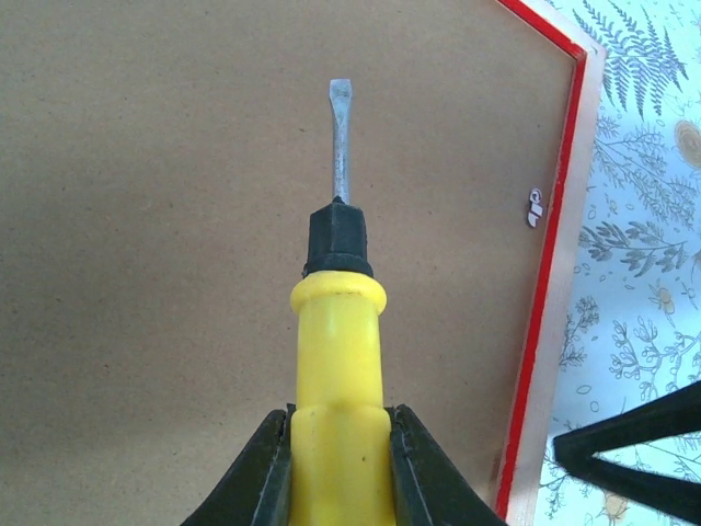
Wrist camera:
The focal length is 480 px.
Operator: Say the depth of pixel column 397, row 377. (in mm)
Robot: 202 mm
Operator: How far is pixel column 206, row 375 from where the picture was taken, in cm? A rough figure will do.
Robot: 18 cm
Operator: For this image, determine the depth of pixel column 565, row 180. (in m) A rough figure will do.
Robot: 0.28 m
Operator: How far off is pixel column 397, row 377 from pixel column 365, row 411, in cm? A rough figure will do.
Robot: 13 cm
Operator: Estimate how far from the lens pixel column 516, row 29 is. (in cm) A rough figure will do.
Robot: 30 cm
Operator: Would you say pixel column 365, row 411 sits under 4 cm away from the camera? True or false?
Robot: False
